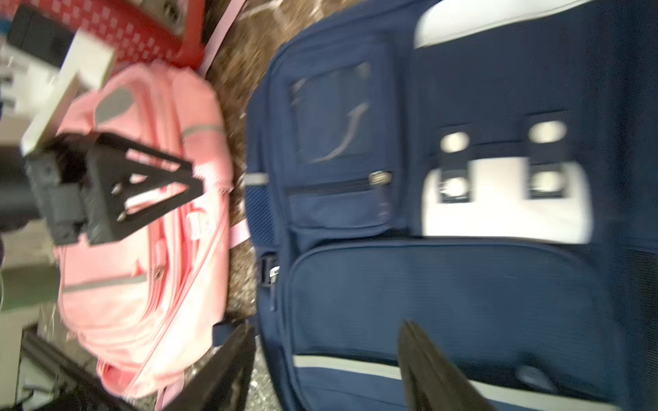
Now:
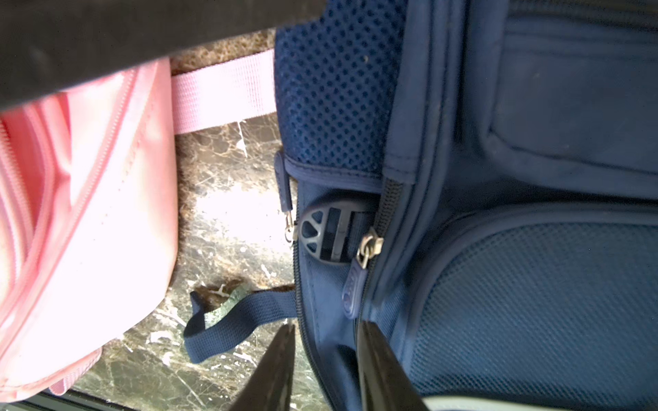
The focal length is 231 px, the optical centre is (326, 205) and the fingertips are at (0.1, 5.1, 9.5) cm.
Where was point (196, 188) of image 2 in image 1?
[235, 271]
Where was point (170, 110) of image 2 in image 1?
[227, 238]
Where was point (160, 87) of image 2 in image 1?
[225, 231]
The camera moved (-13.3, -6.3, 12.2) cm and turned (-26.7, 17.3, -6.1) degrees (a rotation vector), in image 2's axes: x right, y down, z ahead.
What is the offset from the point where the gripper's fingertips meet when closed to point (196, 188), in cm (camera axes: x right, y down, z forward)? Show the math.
Match in image 1: (235, 271)
Lens distortion: small
Without the rotation = (235, 271) rotated by (26.7, -17.3, 6.1) degrees = (140, 146)
Disparity in x = 140 - 196 = -56 px
Pixels from centre = 140 - 326 = -186 px
Depth = (focal length * move right - pixels from centre * move ahead) / disparity = (231 * (-13.3) - (-186) * 12.2) / (-56) = (-3072.3 - (-2269.2)) / (-56) = -803.1 / (-56) = 14.3 cm
Right of the camera = (x - centre x) * depth / focal length = (196 - 326) * 14.3 / 231 = -8.0 cm
Down from the camera = (y - centre y) * depth / focal length = (188 - 205) * 14.3 / 231 = -1.1 cm
Offset = (right, down, depth) - fingertips = (-8.0, -1.1, 14.3) - (0.1, 5.1, 9.5) = (-8.1, -6.2, 4.8) cm
Would closing now pinch that exact spot? no
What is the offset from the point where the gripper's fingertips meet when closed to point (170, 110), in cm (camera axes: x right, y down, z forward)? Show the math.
Match in image 1: (227, 238)
Lens distortion: small
Without the rotation = (227, 238) rotated by (26.7, -17.3, 6.1) degrees = (120, 103)
Disparity in x = 120 - 170 = -50 px
Pixels from centre = 120 - 326 = -206 px
Depth = (focal length * move right - pixels from centre * move ahead) / disparity = (231 * (-13.3) - (-206) * 12.2) / (-50) = (-3072.3 - (-2513.2)) / (-50) = -559.1 / (-50) = 11.2 cm
Right of the camera ≈ -7.6 cm
Down from the camera ≈ -4.3 cm
Offset = (right, down, depth) - fingertips = (-7.6, -4.3, 11.2) - (0.1, 5.1, 9.5) = (-7.7, -9.4, 1.7) cm
Would closing now pinch that exact spot? no
